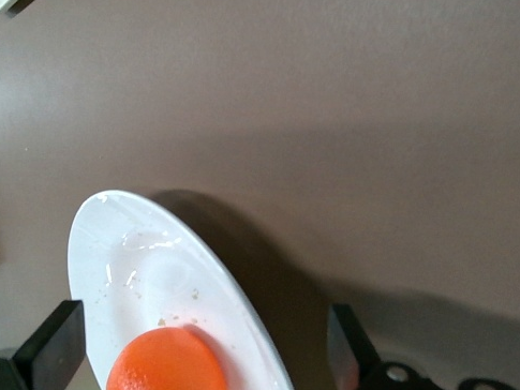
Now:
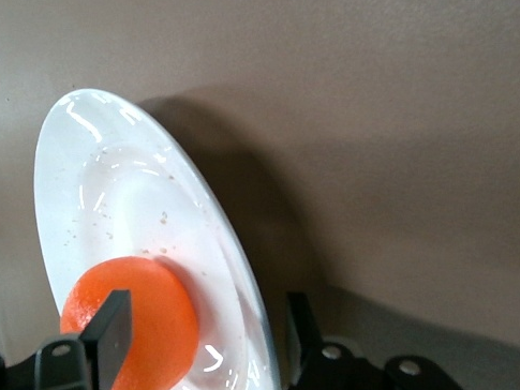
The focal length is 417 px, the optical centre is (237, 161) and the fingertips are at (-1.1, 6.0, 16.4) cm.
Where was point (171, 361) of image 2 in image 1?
out of view
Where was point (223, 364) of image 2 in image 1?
out of view
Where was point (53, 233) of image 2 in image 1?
[84, 292]
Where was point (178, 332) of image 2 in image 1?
out of view
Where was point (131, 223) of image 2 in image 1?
[162, 291]
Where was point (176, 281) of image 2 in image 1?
[205, 348]
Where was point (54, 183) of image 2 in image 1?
[87, 253]
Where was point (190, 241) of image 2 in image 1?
[220, 318]
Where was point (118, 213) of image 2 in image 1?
[148, 281]
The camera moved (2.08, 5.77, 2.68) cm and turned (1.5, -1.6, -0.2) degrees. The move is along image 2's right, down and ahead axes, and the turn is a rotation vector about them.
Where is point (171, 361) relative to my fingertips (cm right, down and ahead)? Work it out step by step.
Same point in image 1: out of view, so can't triangulate
Depth ≈ 20.0 cm
Right of the camera = (x - centre x) * depth / focal length = (171 - 237) * 20.0 / 417 = -3.2 cm
Down from the camera = (y - centre y) * depth / focal length = (361 - 161) * 20.0 / 417 = 9.6 cm
Offset = (right, down, depth) - fingertips = (-3.2, 9.6, 20.0) - (-1.1, 6.0, 16.4) = (-2.1, 3.6, 3.6) cm
If I closed now, would that point be between the fingertips? no
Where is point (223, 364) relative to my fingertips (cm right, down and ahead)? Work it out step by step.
Same point in image 1: out of view, so can't triangulate
Depth ≈ 21.3 cm
Right of the camera = (x - centre x) * depth / focal length = (223 - 237) * 21.3 / 417 = -0.7 cm
Down from the camera = (y - centre y) * depth / focal length = (364 - 161) * 21.3 / 417 = 10.4 cm
Offset = (right, down, depth) - fingertips = (-0.7, 10.4, 21.3) - (-1.1, 6.0, 16.4) = (0.4, 4.4, 4.9) cm
If I closed now, would that point be between the fingertips? no
